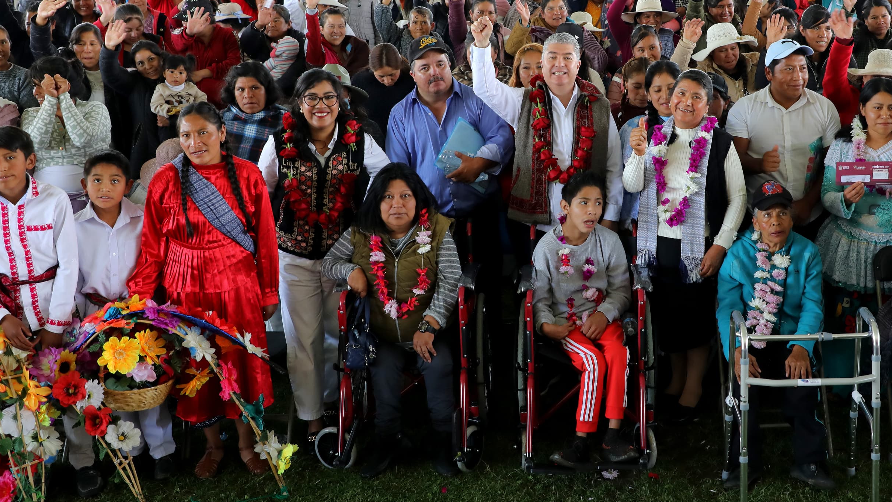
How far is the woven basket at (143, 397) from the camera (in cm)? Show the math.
Opposite edges: (103, 397), (172, 387)
Physical size ~ 26.1 cm
Size in the image = sqrt((172 - 103)**2 + (397 - 387)**2) = 70 px
Focal length ~ 910 px
Distance = focal length * physical size / size in the image = 910 * 26.1 / 70 = 339.3 cm
